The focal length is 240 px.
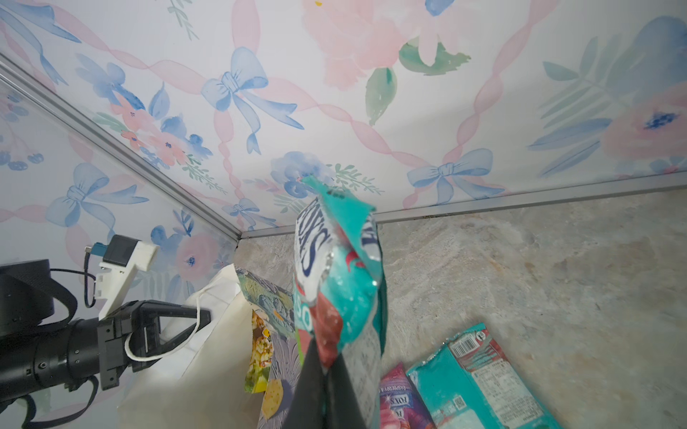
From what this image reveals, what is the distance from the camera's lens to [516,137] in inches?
14.74

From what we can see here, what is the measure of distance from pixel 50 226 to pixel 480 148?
2.798 feet

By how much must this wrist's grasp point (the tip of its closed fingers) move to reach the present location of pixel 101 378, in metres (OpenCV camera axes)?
(-0.222, 0.103, 0.146)

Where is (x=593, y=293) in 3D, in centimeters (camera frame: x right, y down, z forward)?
(35.8, 9.8, 32.1)

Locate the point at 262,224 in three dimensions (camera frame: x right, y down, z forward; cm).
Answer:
(-20.4, 2.8, 78.6)

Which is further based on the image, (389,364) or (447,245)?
(447,245)

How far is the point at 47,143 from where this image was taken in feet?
1.694

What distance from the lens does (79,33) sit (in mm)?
403

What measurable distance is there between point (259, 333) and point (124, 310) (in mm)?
156

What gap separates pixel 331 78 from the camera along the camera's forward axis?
37.0 centimetres

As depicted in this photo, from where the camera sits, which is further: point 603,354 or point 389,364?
point 389,364

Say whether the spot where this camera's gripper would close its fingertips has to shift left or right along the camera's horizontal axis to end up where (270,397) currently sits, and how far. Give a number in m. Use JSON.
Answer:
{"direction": "left", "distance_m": 0.048}

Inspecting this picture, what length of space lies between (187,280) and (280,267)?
0.305m

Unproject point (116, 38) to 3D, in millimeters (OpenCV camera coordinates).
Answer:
(-342, -274, 396)

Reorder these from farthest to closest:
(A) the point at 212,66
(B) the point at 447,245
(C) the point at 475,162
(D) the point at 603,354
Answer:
(B) the point at 447,245
(C) the point at 475,162
(A) the point at 212,66
(D) the point at 603,354

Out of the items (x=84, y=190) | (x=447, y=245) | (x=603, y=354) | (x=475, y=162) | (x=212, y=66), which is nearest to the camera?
(x=603, y=354)

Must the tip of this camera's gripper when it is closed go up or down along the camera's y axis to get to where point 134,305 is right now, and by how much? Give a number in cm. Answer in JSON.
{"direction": "down", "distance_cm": 5.1}

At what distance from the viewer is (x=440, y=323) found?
1.288 ft

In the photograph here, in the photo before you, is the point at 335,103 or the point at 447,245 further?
the point at 447,245

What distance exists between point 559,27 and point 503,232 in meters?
0.271

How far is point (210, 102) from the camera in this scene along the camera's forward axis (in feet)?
1.491

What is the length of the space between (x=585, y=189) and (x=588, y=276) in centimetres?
14.7

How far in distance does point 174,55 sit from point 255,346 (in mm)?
442

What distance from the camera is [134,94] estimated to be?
1.567ft

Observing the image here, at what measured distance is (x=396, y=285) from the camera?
462 mm

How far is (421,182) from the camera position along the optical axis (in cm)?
49.2

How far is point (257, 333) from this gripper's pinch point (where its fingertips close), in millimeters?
232
